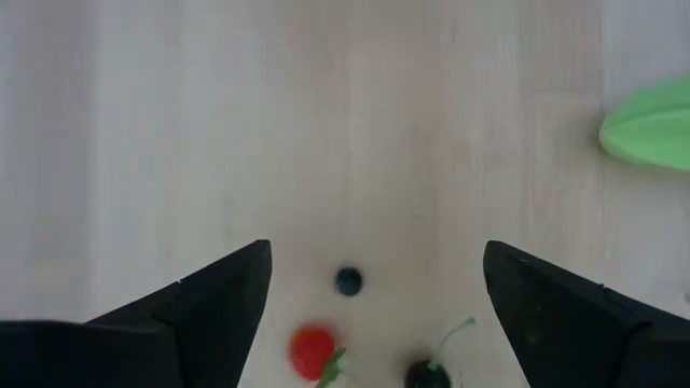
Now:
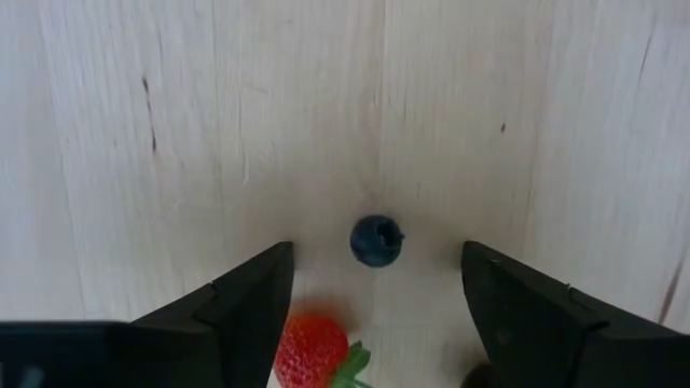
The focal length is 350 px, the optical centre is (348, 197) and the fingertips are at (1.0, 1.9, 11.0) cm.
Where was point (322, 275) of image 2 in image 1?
[317, 305]
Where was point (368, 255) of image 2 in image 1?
[344, 289]
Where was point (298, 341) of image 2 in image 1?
[301, 345]
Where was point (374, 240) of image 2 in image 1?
[347, 280]
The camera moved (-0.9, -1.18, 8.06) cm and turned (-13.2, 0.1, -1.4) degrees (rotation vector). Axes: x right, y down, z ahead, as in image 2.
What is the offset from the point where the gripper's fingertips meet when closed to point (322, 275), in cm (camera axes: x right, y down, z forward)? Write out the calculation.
In image 1: (317, 305)
Lens distortion: small
Without the rotation = (317, 305) rotated by (13.2, -0.1, 1.4) degrees = (316, 220)
Parallax in y = 220 - 275 = -55 px
Pixels from centre = 220 - 197 = 23 px
Depth = (focal length * move down - pixels from centre * move ahead) / parallax = (350 * (-1.18) - 23 * 8.06) / (-55) = (-413 - 185.38) / (-55) = -598.38 / (-55) = 10.9 cm
Right of the camera = (x - centre x) * depth / focal length = (322 - 348) * 10.9 / 350 = -0.8 cm
Down from the camera = (y - centre y) * depth / focal length = (275 - 197) * 10.9 / 350 = 2.4 cm
Offset = (right, down, depth) - fingertips = (-0.8, 2.4, 10.9) - (1.0, 1.9, 11.0) = (-1.8, 0.5, -0.1) cm
Between the fingers? yes
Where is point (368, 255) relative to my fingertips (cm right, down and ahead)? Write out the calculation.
In image 1: (344, 289)
Lens distortion: small
Without the rotation = (344, 289) rotated by (13.2, -0.1, 1.4) degrees = (342, 206)
Parallax in y = 206 - 255 = -49 px
Pixels from centre = 206 - 197 = 9 px
Depth = (focal length * move down - pixels from centre * move ahead) / parallax = (350 * (-1.18) - 9 * 8.06) / (-49) = (-413 - 72.54) / (-49) = -485.54 / (-49) = 9.9 cm
Right of the camera = (x - centre x) * depth / focal length = (368 - 348) * 9.9 / 350 = 0.6 cm
Down from the camera = (y - centre y) * depth / focal length = (255 - 197) * 9.9 / 350 = 1.6 cm
Offset = (right, down, depth) - fingertips = (0.6, 1.6, 9.9) - (1.0, 1.9, 11.0) = (-0.4, -0.3, -1.1) cm
Between the fingers? yes
